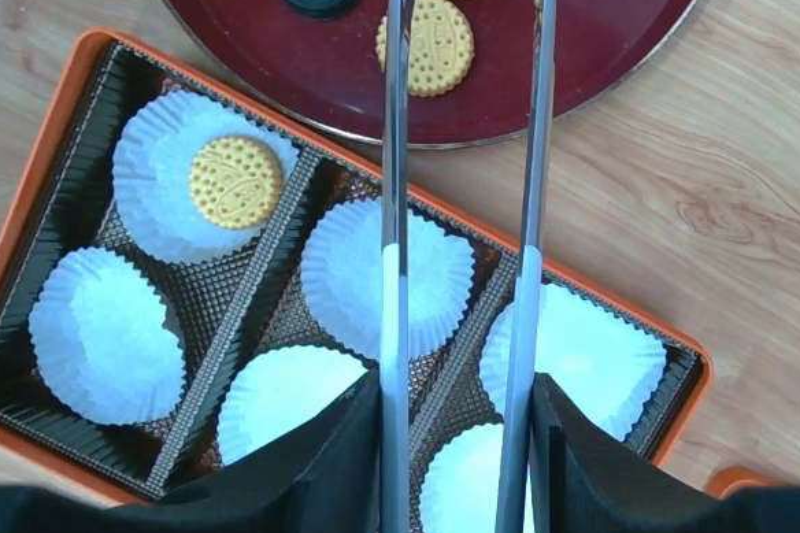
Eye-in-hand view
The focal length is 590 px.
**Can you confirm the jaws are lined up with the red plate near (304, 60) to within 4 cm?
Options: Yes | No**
No

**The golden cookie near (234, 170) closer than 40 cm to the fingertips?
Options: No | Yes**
Yes

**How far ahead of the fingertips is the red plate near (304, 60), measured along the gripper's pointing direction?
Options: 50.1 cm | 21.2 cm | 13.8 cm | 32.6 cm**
21.2 cm

